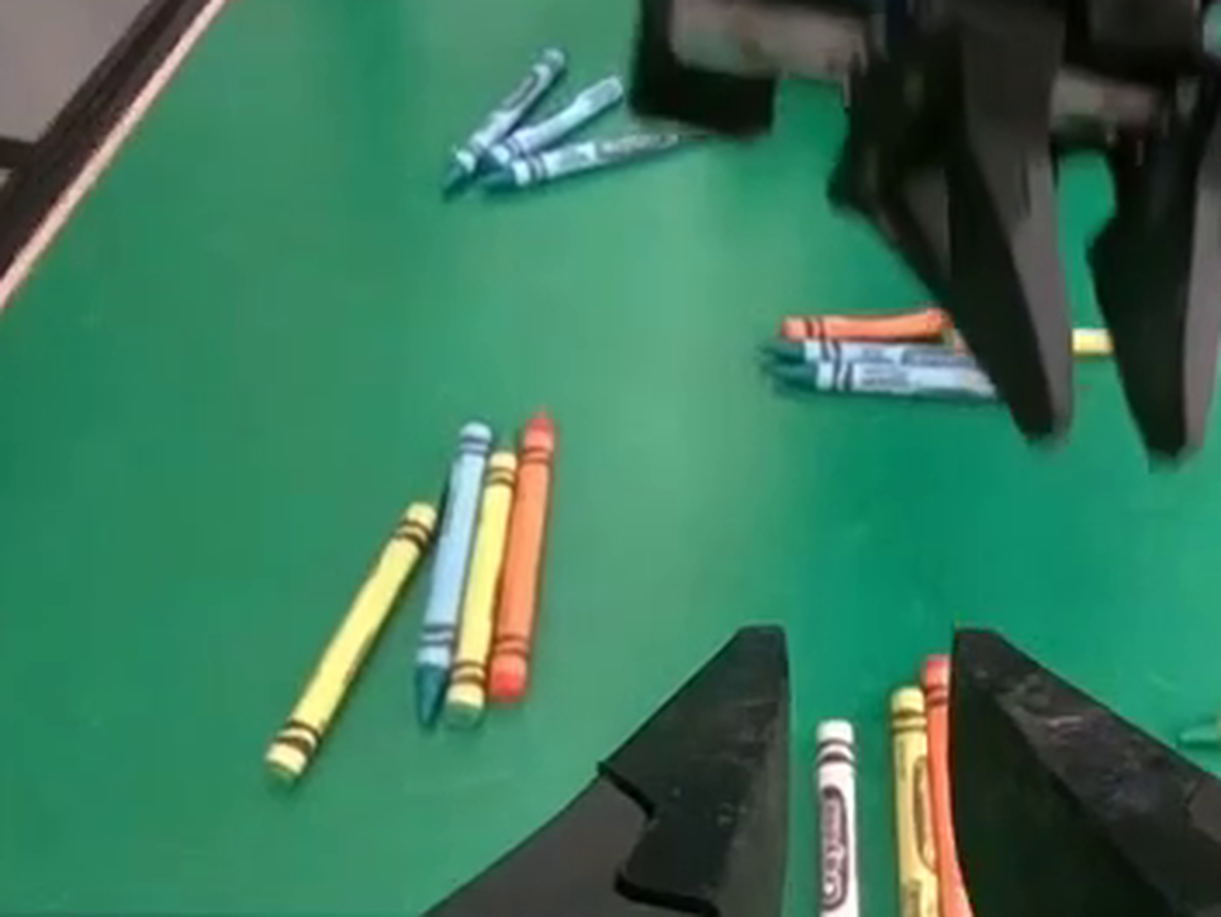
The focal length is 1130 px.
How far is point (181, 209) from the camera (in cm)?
36.4
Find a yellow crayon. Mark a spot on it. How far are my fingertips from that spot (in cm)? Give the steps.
Where the fingertips would meet: pixel (893, 693), depth ≈ 10.9 cm
Yellow crayon: pixel (292, 749), depth ≈ 25.5 cm
Forward = object depth - fingertip depth = 25.5 - 10.9 = 14.6 cm
Right of the fingertips ≈ -12.2 cm
Down from the fingertips ≈ 3.8 cm
Total distance = √(forward² + right² + down²) = √(14.6² + (-12.2)² + 3.8²) = 19.4 cm
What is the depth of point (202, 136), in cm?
38.6
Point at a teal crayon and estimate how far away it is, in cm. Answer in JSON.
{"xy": [461, 496], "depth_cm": 30.1}
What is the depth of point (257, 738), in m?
0.262
